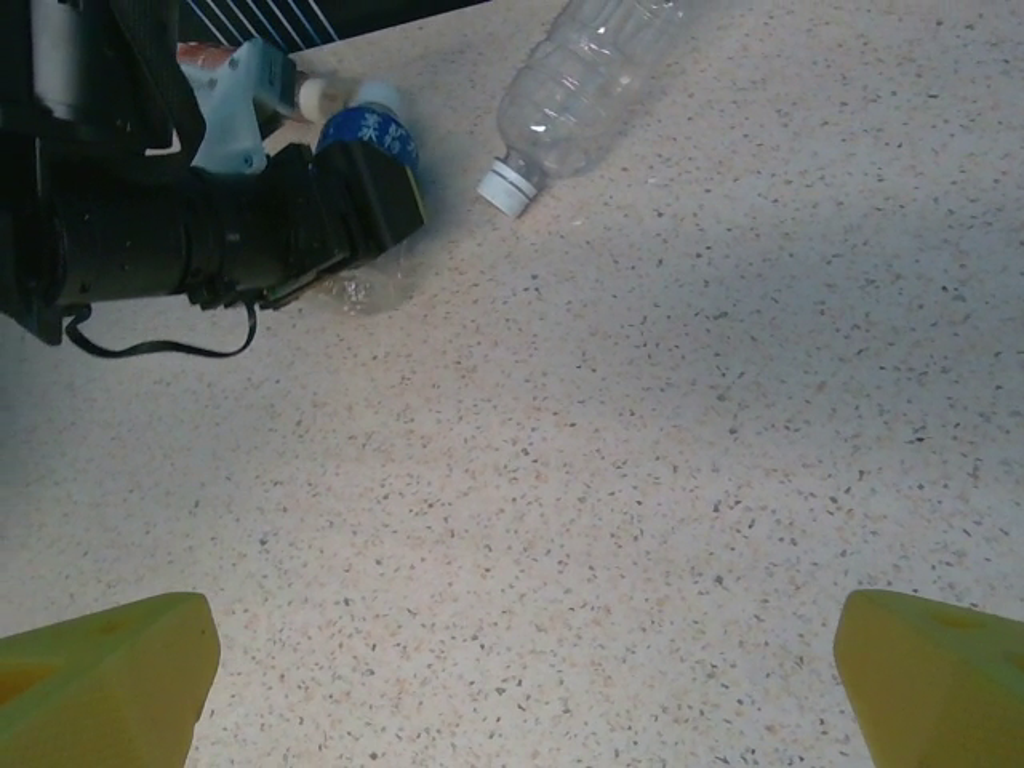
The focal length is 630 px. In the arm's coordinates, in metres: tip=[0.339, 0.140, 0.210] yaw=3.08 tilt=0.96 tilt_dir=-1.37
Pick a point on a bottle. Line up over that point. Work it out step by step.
Bottle: at (564, 108)
Going straight down, the gripper lands at: (690, 665)
Offset right in the picture ≈ -0.026 m
Offset up in the picture ≈ 0.281 m
Picture right, in the arm's axes = (cos(yaw), sin(yaw)) = (cos(3.08), sin(3.08)) = (-0.998, 0.062)
Picture up, in the arm's axes = (-sin(yaw), cos(yaw)) = (-0.062, -0.998)
Move = offset right · picture right + offset up · picture up = -0.026 · (-0.998, 0.062) + 0.281 · (-0.062, -0.998) = (0.009, -0.282) m
Target = tip + move = (0.339, 0.140) + (0.009, -0.282) = (0.348, -0.142) m
Length of the move = √(0.009² + (-0.282)²) = 0.282 m
Lined up to begin with (within 0.02 m)? 0.282 ≥ 0.02, so no
